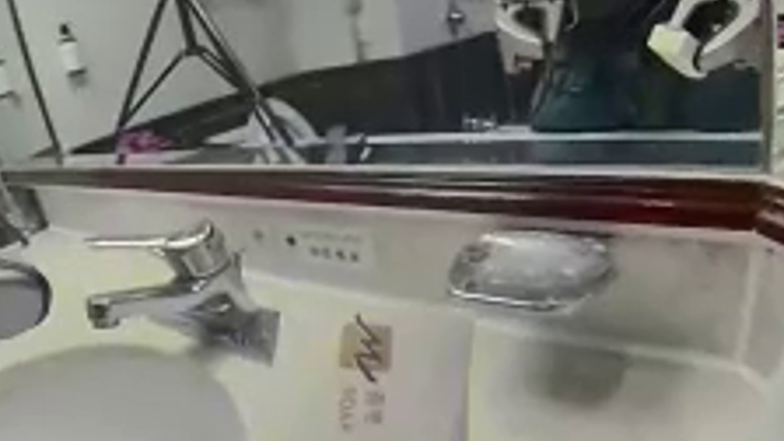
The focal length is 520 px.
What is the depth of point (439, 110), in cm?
235.2
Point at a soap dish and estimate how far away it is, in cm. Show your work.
Location: (530, 267)
Endpoints: (449, 273), (614, 273)
Apparent size = 614 - 449 = 165 px
Physical size ≈ 11.0 cm
Depth = focal length × physical size / apparent size = 520 × 11.0 / 165 = 34.7 cm
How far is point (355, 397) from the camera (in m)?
0.105
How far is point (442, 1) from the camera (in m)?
2.296
